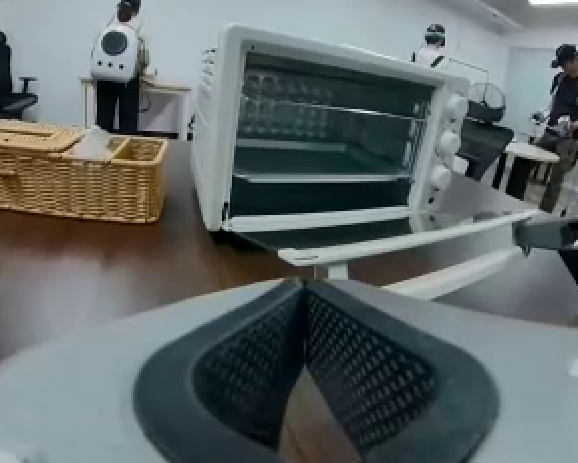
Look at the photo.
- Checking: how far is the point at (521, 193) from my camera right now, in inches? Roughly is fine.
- 92 inches
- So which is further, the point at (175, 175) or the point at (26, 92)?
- the point at (26, 92)
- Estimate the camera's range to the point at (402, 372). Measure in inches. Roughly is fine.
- 3 inches
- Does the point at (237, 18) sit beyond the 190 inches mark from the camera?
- no
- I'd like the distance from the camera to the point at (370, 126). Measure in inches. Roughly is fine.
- 22 inches
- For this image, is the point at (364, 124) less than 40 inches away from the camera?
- yes
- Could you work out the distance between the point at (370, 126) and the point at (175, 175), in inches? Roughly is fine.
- 16 inches
